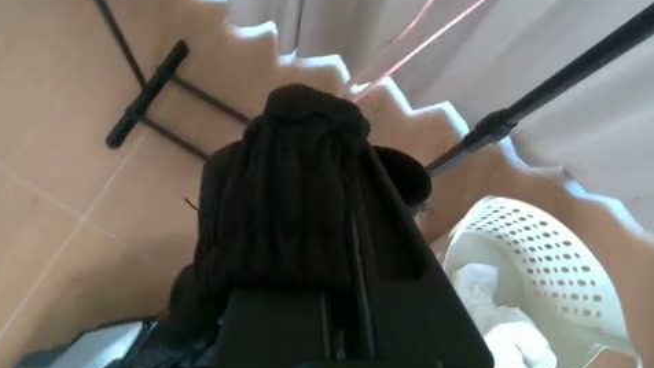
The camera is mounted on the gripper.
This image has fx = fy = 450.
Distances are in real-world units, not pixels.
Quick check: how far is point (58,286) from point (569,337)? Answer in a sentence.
The direct distance between point (58,286) and point (569,337) works out to 4.4 feet.
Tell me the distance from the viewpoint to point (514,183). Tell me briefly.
Looking through the camera, point (514,183) is about 4.9 feet away.
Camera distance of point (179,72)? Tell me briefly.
Point (179,72) sits 4.6 feet from the camera.
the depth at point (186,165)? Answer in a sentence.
The estimated depth of point (186,165) from the camera is 4.4 feet.
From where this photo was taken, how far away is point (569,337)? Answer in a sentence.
From the viewpoint of this photo, point (569,337) is 3.8 feet away.
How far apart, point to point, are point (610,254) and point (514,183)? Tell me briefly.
Point (610,254) and point (514,183) sit about 1.2 feet from each other.
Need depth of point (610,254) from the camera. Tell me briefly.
Along the camera's viewing axis, point (610,254) is 4.8 feet out.
